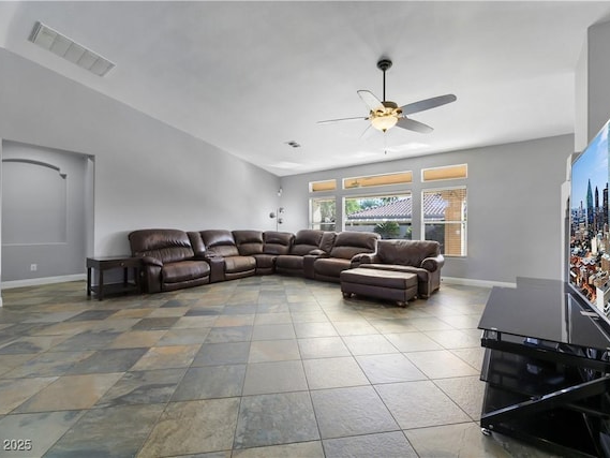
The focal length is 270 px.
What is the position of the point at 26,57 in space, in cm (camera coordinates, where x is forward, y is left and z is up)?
(405, 399, 247)

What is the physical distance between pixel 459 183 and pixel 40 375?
253 inches

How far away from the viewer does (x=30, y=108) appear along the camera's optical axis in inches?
164

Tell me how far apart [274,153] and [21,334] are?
16.7ft

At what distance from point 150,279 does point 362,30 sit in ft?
14.9

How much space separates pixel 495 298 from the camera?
78.4 inches

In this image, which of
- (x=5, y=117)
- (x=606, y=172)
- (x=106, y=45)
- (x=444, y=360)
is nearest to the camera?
(x=606, y=172)

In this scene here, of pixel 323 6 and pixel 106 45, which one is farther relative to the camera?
pixel 106 45

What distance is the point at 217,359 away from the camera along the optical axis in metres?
2.33

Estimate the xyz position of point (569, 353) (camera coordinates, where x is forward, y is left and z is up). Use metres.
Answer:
(1.19, -1.20, -0.56)

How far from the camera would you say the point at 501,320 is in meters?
1.53

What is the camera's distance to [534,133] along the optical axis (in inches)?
173

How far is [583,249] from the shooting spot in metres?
1.64

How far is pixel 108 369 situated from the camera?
7.17 ft

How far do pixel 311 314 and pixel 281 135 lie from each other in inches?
139

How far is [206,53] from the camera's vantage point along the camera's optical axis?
3.17 m

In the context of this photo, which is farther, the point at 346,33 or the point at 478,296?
the point at 478,296

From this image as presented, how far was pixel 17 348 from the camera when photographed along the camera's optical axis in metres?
2.56

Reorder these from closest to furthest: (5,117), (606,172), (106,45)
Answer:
(606,172)
(106,45)
(5,117)

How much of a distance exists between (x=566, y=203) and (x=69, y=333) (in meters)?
5.41

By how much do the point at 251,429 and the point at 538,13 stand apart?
3.77 m

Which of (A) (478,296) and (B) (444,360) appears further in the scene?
(A) (478,296)

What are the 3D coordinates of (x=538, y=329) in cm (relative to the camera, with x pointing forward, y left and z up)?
(138, -122, -53)
